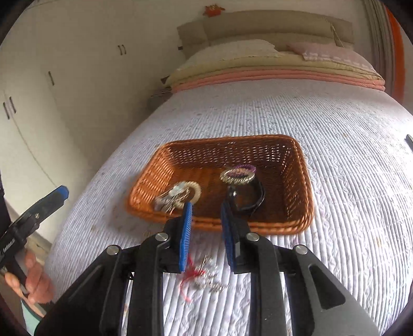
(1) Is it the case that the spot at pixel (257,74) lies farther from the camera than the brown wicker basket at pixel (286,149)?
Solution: Yes.
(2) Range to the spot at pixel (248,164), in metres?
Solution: From where the picture was taken, the spot at pixel (248,164) is about 0.317 metres away.
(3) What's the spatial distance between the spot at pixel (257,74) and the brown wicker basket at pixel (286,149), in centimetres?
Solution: Going straight from the spot at pixel (257,74) to the brown wicker basket at pixel (286,149) covers 84.4 centimetres.
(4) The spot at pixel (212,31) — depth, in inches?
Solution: Relative to the camera, the spot at pixel (212,31) sits at a depth of 45.6 inches.
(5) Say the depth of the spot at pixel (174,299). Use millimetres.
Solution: The camera is separated from the spot at pixel (174,299) by 170 millimetres.
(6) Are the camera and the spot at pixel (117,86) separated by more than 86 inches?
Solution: No.
